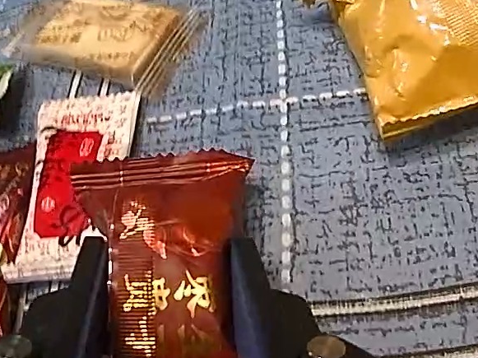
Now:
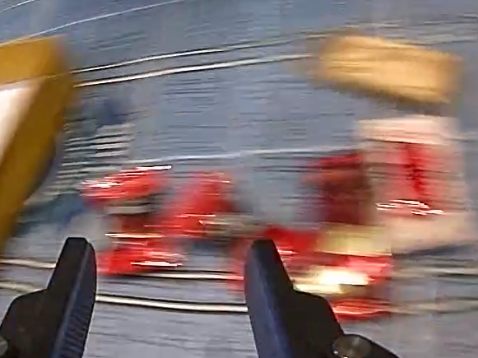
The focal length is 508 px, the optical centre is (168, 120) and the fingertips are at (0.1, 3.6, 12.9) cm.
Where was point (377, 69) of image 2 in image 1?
[78, 36]
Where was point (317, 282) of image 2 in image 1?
out of view
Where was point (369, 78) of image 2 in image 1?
[69, 49]
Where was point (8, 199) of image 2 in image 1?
out of view
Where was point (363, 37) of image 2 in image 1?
out of view
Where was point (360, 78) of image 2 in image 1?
[60, 50]
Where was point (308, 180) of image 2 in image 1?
out of view
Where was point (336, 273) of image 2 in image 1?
out of view
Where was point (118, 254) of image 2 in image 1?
out of view
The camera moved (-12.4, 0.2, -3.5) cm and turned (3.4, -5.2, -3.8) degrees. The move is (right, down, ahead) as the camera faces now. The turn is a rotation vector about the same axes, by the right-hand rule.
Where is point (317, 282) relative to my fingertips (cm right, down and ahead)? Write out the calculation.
In image 1: out of view, so can't triangulate
Estimated depth ≈ 18.7 cm
Right of the camera ≈ 5.8 cm
Down from the camera ≈ 6.4 cm
Offset = (right, down, depth) - fingertips = (5.8, 6.4, 18.7) - (0.1, 3.6, 12.9) = (5.7, 2.8, 5.8) cm
Would the fingertips close on that exact spot? no
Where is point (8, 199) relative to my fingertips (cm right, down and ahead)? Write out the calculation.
In image 1: out of view, so can't triangulate
Estimated depth ≈ 27.4 cm
Right of the camera ≈ -9.0 cm
Down from the camera ≈ 4.5 cm
Offset = (right, down, depth) - fingertips = (-9.0, 4.5, 27.4) - (0.1, 3.6, 12.9) = (-9.1, 0.9, 14.5) cm
Would the fingertips close on that exact spot? no
